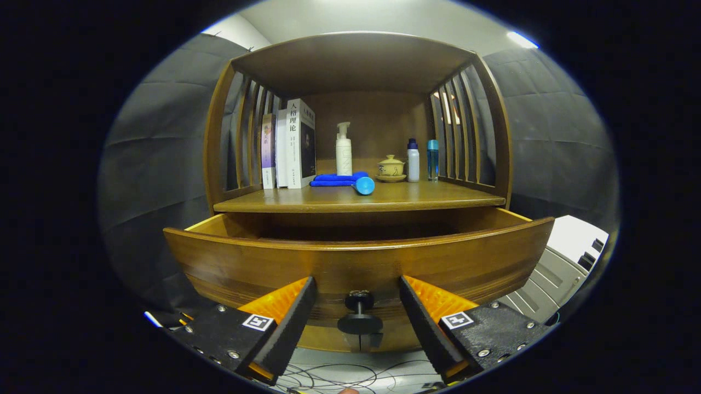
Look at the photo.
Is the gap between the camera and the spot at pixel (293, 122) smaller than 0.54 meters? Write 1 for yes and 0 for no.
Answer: 1
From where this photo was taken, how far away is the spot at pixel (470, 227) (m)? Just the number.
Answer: 0.318
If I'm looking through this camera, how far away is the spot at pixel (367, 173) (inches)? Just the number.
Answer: 22.4
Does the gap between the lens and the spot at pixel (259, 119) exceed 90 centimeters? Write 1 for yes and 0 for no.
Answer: 0
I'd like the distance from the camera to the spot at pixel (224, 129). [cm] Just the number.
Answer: 68.5
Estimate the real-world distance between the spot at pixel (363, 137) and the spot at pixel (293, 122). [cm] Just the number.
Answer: 24.4
